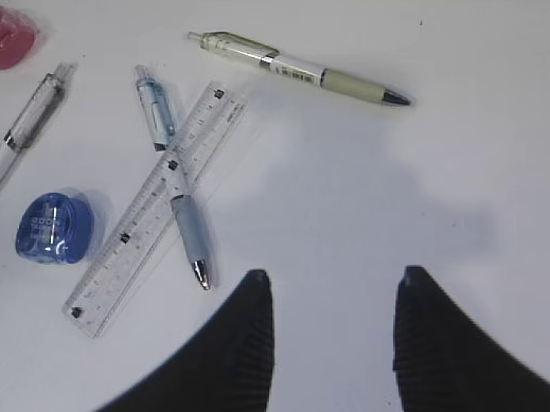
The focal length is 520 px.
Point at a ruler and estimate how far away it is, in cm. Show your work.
Position in the image: (93, 302)
Edge pixels: (78, 326), (231, 92)
Span in the image = √((231 − 78)² + (326 − 92)²) = 280 px
True span ≈ 16.2 cm
Depth = focal length × true span / span in the image = 520 × 16.2 / 280 = 30.1 cm
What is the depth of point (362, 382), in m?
0.268
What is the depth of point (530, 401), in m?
0.069
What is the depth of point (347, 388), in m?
0.269
